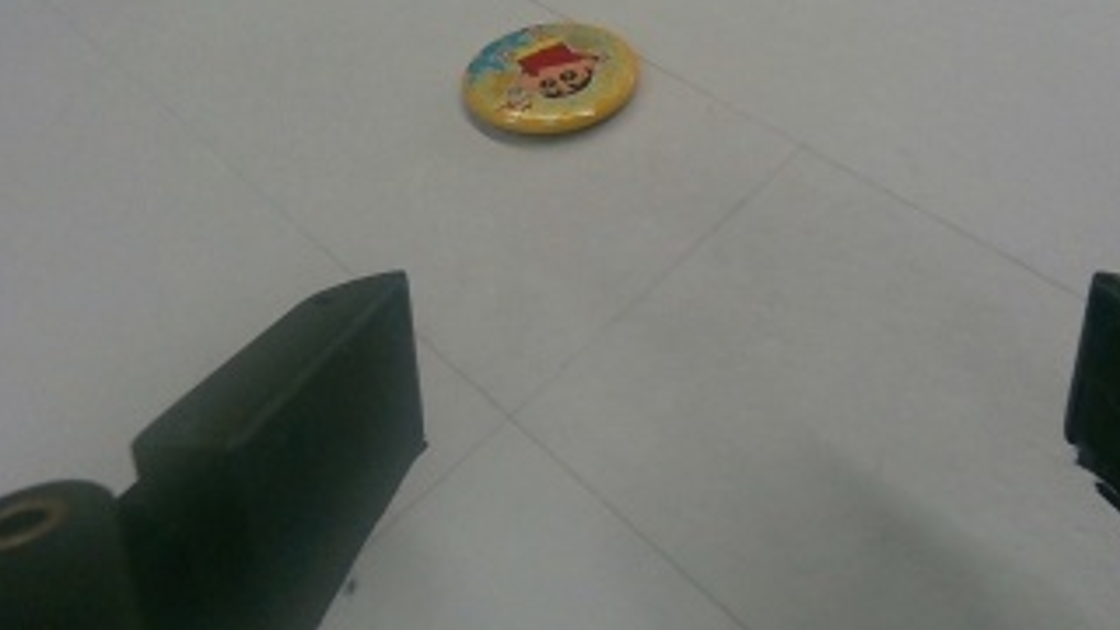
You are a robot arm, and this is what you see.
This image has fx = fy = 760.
The real-world width of the round orange badge seen at column 554, row 75 is close to 4.3 centimetres.
From the lens, the round orange badge seen at column 554, row 75 is about 18.8 centimetres away.
